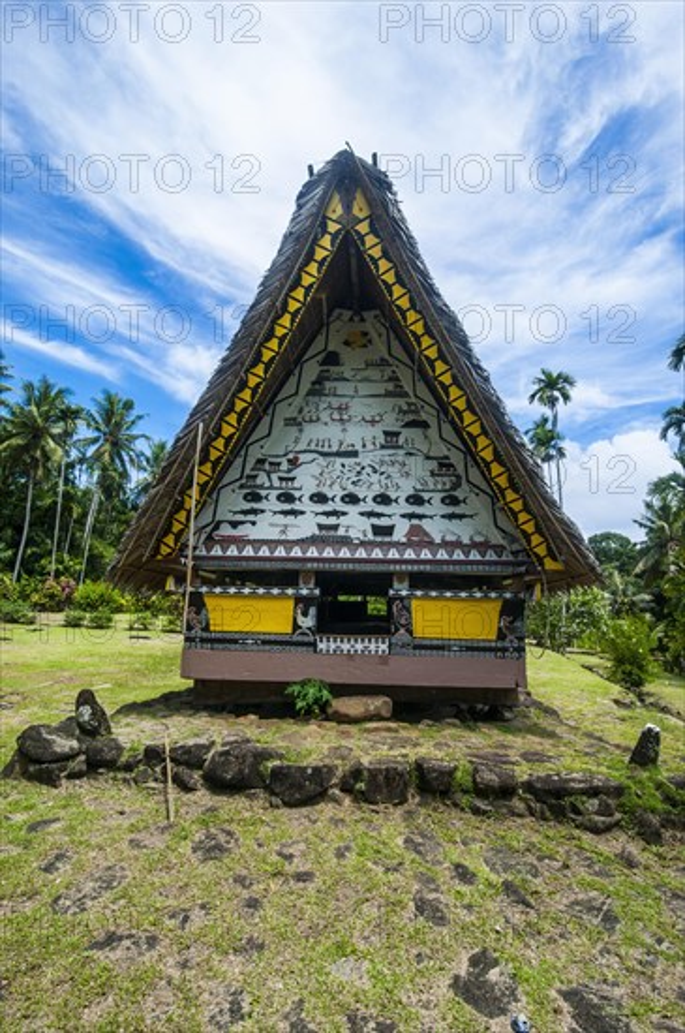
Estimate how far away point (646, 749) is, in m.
4.914
